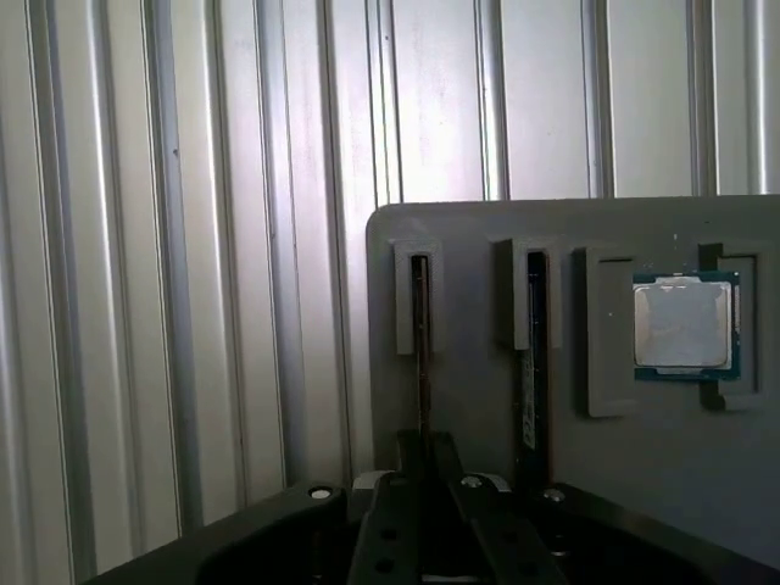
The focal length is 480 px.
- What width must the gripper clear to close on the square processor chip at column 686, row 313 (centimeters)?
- Approx. 3.3cm
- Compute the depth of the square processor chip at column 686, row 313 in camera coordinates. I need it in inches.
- Approx. 6.2in
